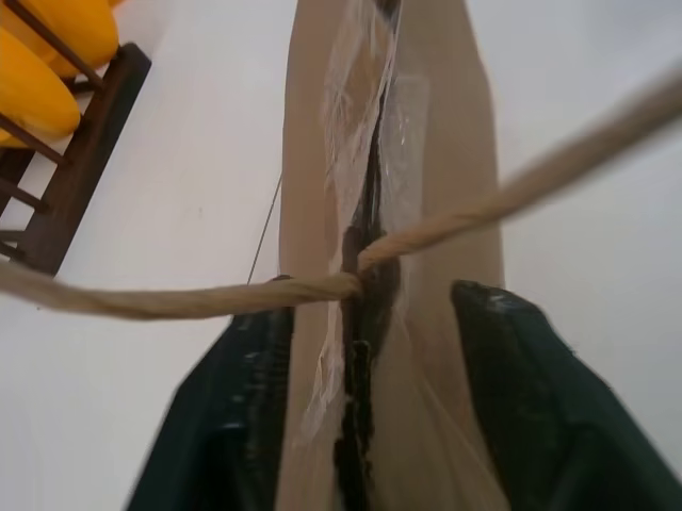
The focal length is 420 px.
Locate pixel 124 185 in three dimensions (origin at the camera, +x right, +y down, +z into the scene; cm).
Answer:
(-16.2, -5.4, 31.4)

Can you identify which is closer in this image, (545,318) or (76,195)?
(545,318)

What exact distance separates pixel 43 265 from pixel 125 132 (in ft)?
0.40

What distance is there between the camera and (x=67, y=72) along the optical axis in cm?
33.7

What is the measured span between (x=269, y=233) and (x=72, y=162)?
191 mm

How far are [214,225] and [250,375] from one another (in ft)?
0.69

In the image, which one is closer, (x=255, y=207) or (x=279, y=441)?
(x=279, y=441)

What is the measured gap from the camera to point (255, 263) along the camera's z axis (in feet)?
0.79

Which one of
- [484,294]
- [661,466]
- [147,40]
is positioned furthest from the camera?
[147,40]

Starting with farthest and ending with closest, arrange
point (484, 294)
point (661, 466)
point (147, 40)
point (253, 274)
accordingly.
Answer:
point (147, 40), point (253, 274), point (484, 294), point (661, 466)

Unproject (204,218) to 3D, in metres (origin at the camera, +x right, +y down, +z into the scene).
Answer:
(-0.087, -0.025, 0.268)

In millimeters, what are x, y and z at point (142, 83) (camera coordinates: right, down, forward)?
(-172, -152, 362)

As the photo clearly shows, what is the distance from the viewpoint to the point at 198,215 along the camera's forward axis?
271 millimetres

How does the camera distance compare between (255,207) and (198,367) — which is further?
(255,207)

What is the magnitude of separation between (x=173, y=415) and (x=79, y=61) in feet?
1.15

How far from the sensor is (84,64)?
0.33 meters

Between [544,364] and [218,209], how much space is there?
0.767 ft

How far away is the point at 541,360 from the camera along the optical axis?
0.217 ft

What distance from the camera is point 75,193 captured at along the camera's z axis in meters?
0.30

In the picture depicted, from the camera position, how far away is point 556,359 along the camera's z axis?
6.7cm

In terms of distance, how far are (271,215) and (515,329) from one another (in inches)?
7.58

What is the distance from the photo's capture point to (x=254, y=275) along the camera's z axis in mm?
236

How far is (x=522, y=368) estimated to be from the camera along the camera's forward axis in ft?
0.22
